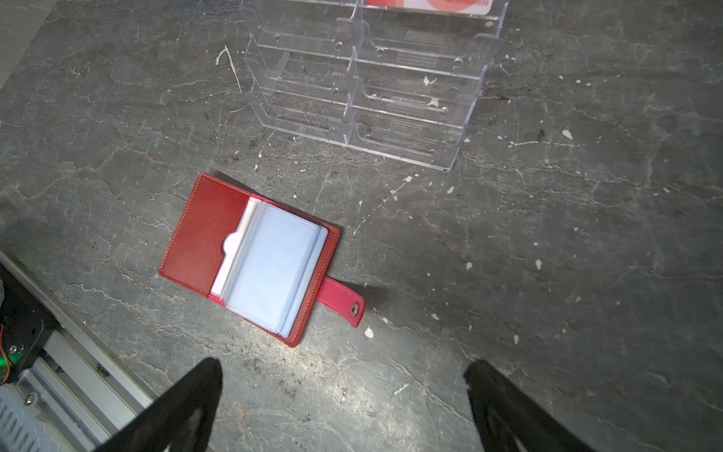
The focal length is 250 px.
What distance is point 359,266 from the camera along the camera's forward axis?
226 mm

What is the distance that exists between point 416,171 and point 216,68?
0.866 ft

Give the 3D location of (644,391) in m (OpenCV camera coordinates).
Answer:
(0.203, 0.105, 0.172)

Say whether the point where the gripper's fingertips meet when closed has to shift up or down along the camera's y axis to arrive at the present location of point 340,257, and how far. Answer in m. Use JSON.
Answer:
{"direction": "up", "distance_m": 0.024}

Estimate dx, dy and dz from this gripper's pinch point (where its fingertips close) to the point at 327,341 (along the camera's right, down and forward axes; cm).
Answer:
(-1.5, 4.3, 12.5)

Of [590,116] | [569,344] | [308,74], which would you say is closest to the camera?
[569,344]

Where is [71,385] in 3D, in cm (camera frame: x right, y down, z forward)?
(-28.6, 15.6, 26.3)

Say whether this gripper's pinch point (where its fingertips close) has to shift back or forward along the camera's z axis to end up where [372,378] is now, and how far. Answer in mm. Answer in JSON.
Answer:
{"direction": "forward", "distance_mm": 113}

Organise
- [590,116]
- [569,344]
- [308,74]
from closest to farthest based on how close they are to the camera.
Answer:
[569,344] < [590,116] < [308,74]

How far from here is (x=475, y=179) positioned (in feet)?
0.718

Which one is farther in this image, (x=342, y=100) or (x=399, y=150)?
(x=342, y=100)

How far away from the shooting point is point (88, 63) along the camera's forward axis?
35.3 cm

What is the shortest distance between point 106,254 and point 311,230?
245mm

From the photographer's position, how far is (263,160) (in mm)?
265

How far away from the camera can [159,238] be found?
0.902 ft

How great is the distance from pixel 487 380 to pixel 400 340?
0.128 meters

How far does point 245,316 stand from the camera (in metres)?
0.225

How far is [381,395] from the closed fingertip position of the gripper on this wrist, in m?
0.137

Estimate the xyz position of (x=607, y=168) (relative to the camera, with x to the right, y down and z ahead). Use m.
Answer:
(0.207, -0.042, 0.200)

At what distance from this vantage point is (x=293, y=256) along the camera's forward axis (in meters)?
0.229

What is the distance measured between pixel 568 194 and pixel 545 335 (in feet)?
0.346

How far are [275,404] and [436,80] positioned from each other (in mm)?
313

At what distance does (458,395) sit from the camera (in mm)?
193

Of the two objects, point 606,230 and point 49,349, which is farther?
point 49,349

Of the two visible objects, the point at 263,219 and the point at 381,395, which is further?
the point at 263,219

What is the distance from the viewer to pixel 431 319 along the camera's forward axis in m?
0.206

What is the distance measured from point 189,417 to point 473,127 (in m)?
0.259
